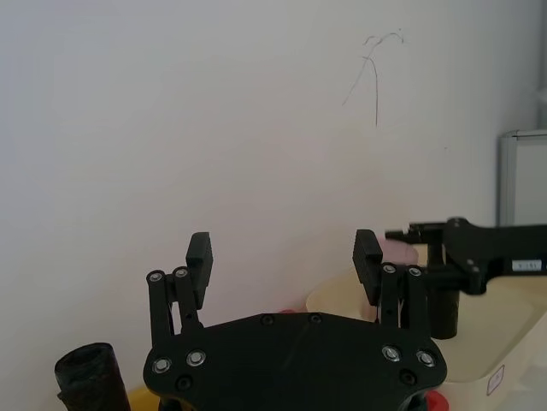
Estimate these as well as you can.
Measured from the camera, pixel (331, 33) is 45.1 cm away.
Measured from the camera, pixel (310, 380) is 9.9 cm away.
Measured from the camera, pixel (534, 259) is 27.2 cm away.
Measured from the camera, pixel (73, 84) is 29.2 cm away.
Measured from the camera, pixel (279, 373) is 10.2 cm away.
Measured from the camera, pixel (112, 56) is 30.5 cm away.
